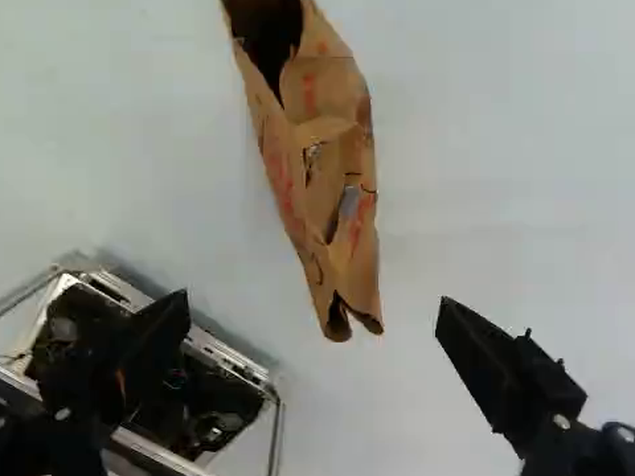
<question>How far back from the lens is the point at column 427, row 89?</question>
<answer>about 0.597m</answer>
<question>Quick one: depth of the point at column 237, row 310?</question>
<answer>about 0.762m</answer>
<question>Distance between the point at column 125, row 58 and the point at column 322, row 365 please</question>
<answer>about 0.796m</answer>
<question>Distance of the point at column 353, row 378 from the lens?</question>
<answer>about 0.833m</answer>
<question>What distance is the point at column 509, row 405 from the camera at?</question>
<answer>about 0.119m</answer>
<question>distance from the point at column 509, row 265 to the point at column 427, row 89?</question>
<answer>about 0.430m</answer>
